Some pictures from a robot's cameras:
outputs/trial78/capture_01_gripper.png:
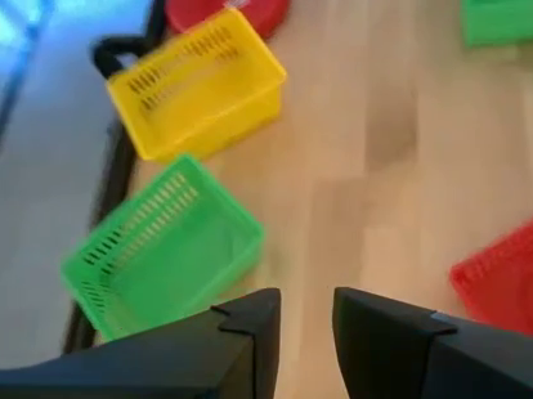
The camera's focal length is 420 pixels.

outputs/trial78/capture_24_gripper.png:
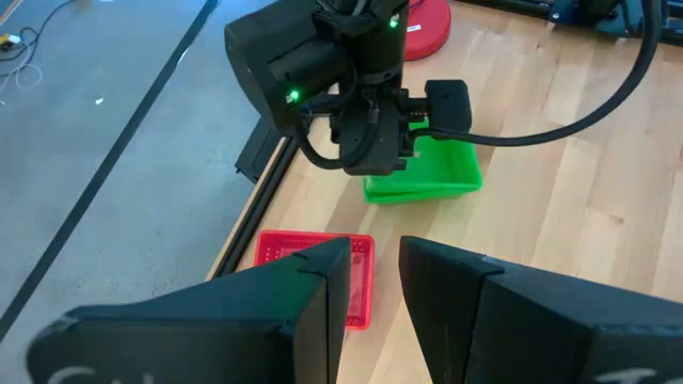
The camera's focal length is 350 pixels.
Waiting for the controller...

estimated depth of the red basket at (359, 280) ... 48.9 cm
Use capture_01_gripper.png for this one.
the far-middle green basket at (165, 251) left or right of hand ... left
